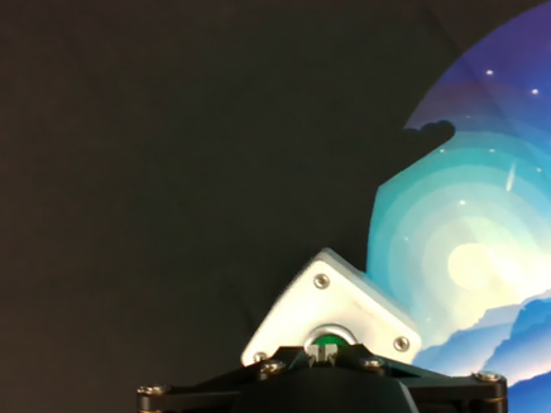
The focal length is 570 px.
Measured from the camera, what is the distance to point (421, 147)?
1.176 feet

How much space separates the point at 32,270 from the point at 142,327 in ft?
0.27

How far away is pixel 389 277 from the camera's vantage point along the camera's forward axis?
36.2 centimetres

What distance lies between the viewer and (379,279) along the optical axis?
1.191 feet

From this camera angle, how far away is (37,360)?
0.40m

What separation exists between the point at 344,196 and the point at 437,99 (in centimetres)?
8.6

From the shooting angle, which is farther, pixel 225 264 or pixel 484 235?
pixel 225 264

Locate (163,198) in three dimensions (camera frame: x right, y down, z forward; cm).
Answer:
(-7.3, -0.5, 38.3)

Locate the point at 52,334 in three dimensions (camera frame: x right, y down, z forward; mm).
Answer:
(-147, 85, 395)

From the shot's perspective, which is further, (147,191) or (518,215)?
(147,191)

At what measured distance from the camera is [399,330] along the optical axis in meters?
0.29

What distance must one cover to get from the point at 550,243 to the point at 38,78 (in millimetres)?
349

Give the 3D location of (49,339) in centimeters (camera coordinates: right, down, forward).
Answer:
(-14.9, 8.8, 39.5)

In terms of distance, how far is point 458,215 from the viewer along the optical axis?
355 millimetres

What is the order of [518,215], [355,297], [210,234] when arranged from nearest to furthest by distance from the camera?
[355,297] < [518,215] < [210,234]

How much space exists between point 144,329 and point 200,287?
0.152ft

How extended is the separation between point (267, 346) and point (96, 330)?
0.15m

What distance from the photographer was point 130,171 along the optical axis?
0.39 meters

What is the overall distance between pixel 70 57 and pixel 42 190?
90 mm

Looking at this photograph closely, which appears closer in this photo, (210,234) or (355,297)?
(355,297)

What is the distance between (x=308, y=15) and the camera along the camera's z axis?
1.209 feet

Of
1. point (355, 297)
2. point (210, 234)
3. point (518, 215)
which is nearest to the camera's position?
point (355, 297)

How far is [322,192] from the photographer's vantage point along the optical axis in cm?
36.8
